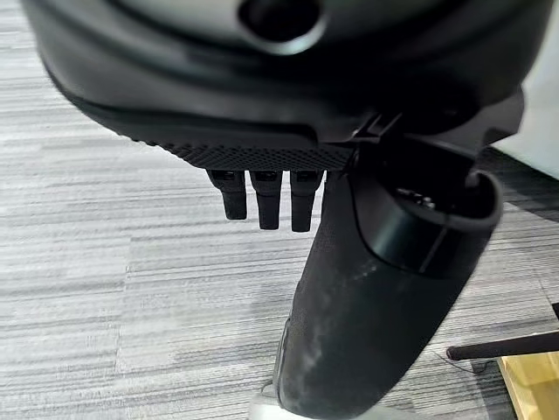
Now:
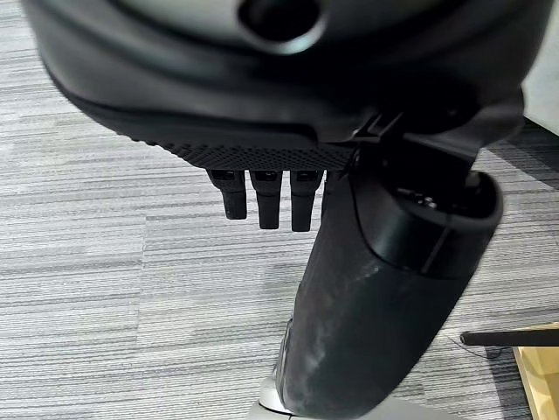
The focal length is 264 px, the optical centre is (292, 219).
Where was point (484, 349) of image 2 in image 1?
[470, 364]
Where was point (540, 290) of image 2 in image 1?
[517, 304]
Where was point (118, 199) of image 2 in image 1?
[102, 220]
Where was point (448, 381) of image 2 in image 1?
[437, 398]
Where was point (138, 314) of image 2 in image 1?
[118, 338]
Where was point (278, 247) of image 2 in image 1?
[265, 266]
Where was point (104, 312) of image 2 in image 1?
[82, 337]
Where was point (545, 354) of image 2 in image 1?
[528, 365]
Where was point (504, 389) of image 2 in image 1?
[492, 404]
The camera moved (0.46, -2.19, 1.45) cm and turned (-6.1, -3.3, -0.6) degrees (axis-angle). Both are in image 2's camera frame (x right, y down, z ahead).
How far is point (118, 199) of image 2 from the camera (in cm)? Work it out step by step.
Same point in image 1: (102, 220)
Lens distortion: small
Corrected for the turn = (102, 220) rotated by (6.1, 3.3, 0.6) degrees = (123, 190)
Parallax in y = 190 - 199 = -9 px, too small to triangulate
Depth ≈ 62.3 cm
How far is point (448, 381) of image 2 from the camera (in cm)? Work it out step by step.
Same point in image 1: (437, 398)
Lens distortion: small
Corrected for the turn = (437, 398) rotated by (6.1, 3.3, 0.6) degrees = (446, 366)
Parallax in y = 366 - 381 = -15 px
Pixels from centre = 366 - 219 = 147 px
Depth = (focal length * move down - pixels from centre * move ahead) / parallax = (264 * (-2.19) - 147 * 1.45) / (-15) = (-578.16 - 213.15) / (-15) = -791.31 / (-15) = 52.8 cm
